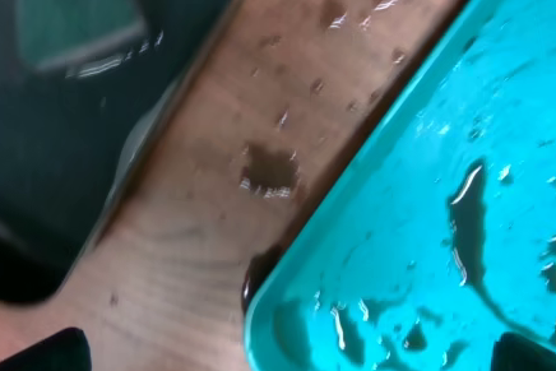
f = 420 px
Measured from the fingertips, the turquoise tray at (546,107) is 0.173 m away.
